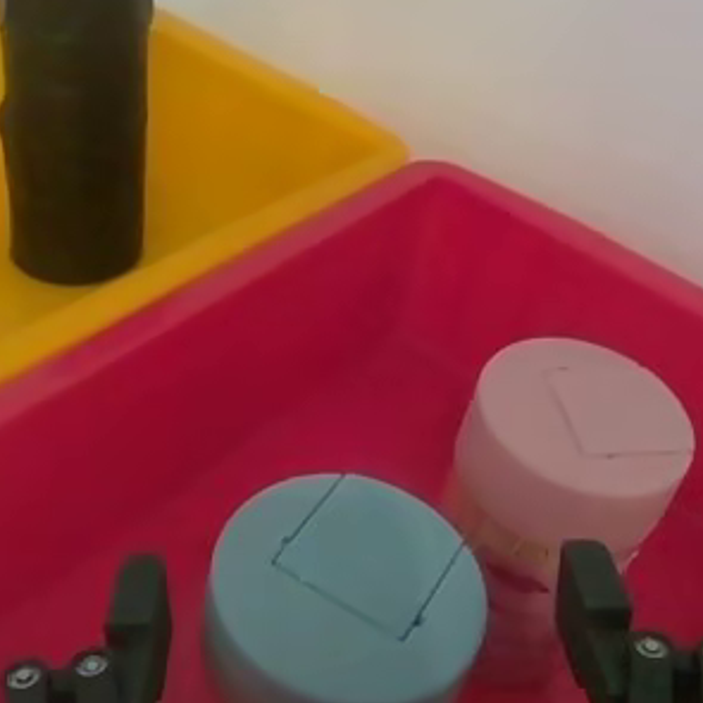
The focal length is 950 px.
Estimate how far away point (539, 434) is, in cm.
20.5
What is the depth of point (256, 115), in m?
0.342
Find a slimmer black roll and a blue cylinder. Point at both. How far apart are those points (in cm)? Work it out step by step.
Slimmer black roll: at (77, 29), depth ≈ 27.5 cm
Blue cylinder: at (344, 594), depth ≈ 16.4 cm
Gap in the image plane ≈ 15.7 cm
Depth gap = 27.5 - 16.4 = 11.1 cm
Straight-line distance = sqrt(gap in the image plane^2 + depth gap^2) = sqrt(15.7^2 + 11.1^2) = 19.2 cm
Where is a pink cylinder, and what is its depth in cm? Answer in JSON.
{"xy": [570, 449], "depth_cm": 20.3}
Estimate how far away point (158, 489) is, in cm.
26.8
